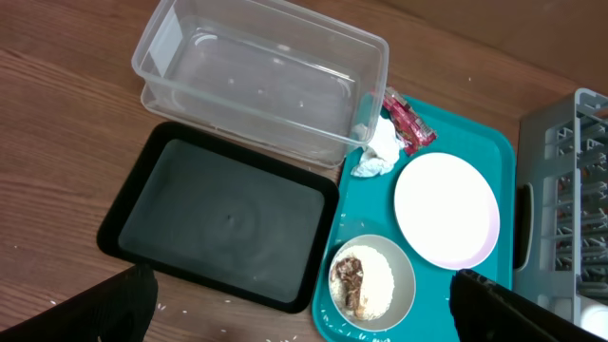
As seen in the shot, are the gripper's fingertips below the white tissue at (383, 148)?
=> yes
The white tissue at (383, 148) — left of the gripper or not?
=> no
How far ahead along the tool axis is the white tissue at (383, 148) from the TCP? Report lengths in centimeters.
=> 37.5 cm
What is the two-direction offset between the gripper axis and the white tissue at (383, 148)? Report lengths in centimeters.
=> right: 12.1 cm and down: 10.6 cm
